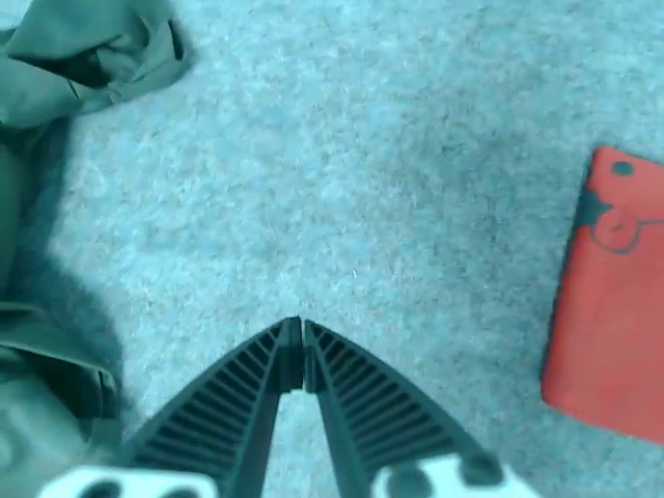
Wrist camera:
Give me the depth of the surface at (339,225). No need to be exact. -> Roughly 24 centimetres from the viewpoint.
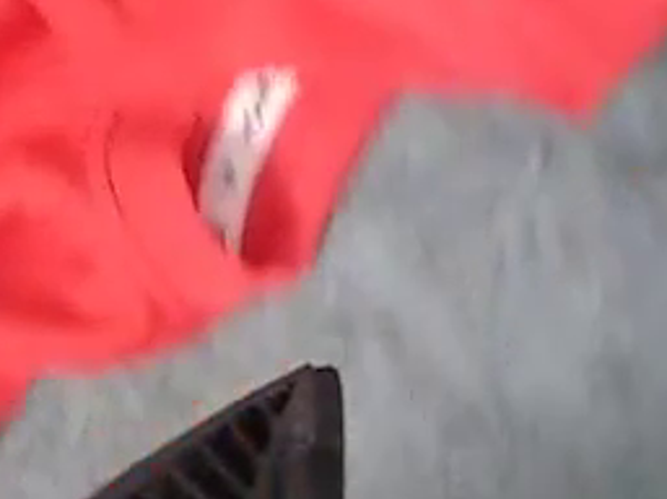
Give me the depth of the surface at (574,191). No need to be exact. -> Roughly 26 centimetres from the viewpoint.
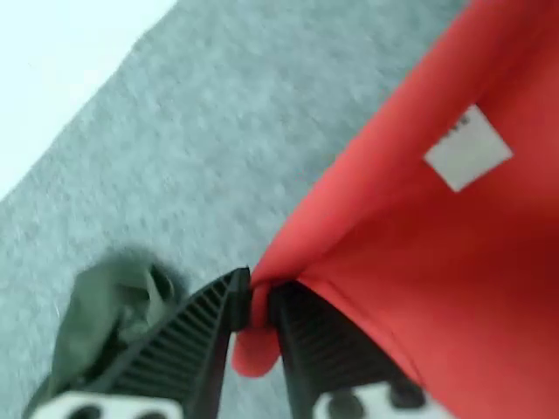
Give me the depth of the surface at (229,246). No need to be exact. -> Roughly 22 centimetres from the viewpoint.
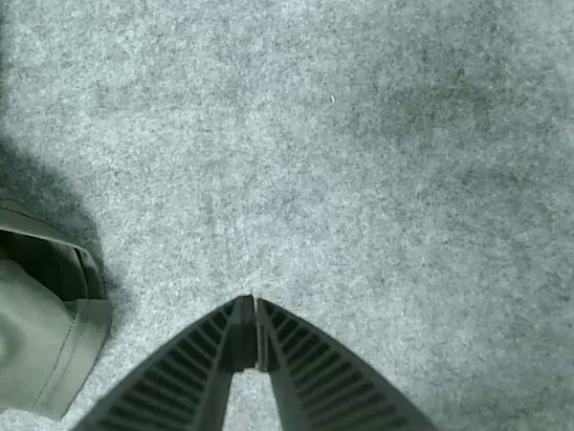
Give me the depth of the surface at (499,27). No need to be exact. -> Roughly 20 centimetres from the viewpoint.
